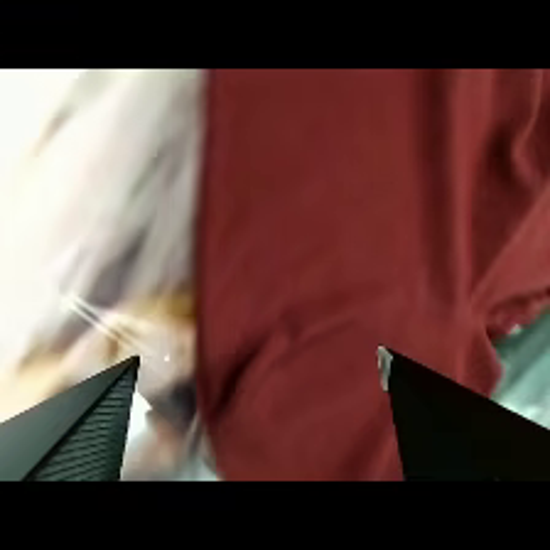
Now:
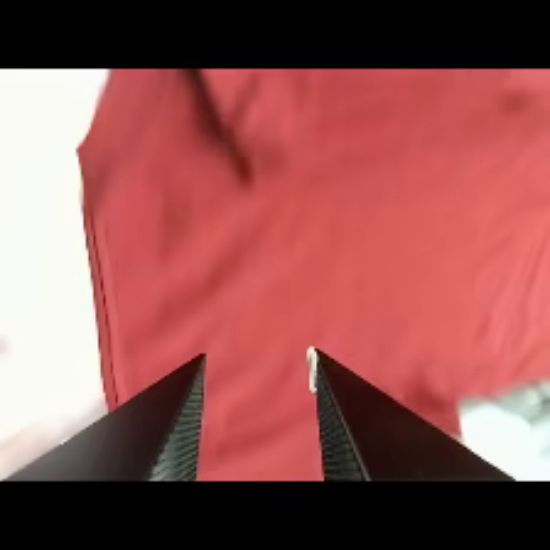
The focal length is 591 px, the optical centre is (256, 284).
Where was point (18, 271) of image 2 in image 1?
out of view
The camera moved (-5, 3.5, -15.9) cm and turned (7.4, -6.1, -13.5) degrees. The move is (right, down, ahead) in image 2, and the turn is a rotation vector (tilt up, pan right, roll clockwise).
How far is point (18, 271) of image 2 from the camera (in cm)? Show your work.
In image 1: out of view, so can't triangulate
Depth ~ 27.9 cm
